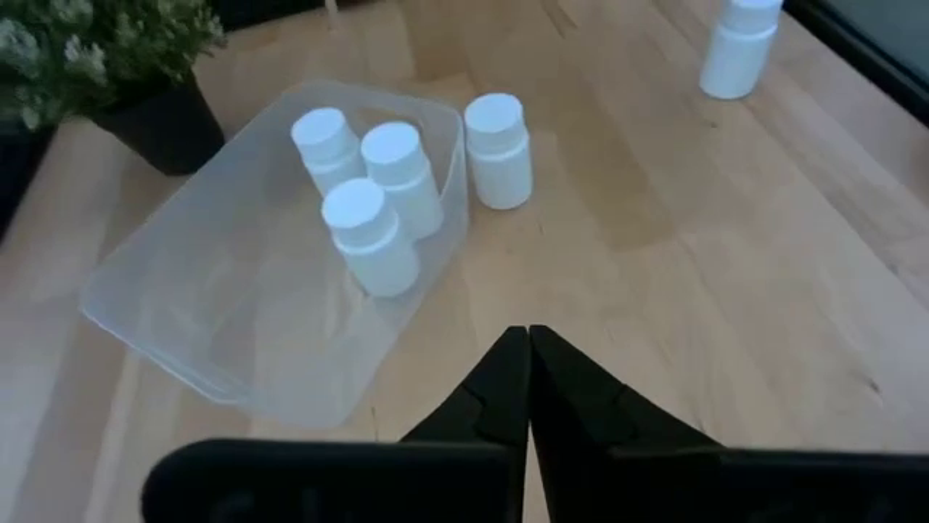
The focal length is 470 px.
Looking at the picture, what's the actual width of the white cap at pixel [495, 124]? Use cm. -> 3.4 centimetres
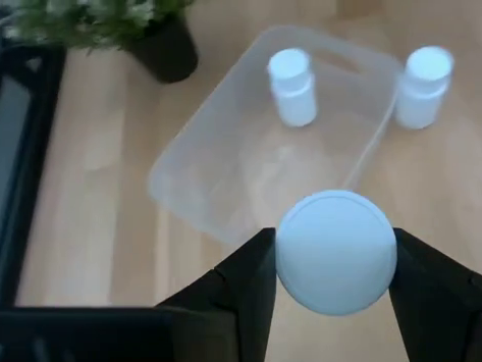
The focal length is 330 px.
Looking at the picture, what's the actual width of the bottle at pixel [424, 81]? Use cm. -> 4.1 centimetres
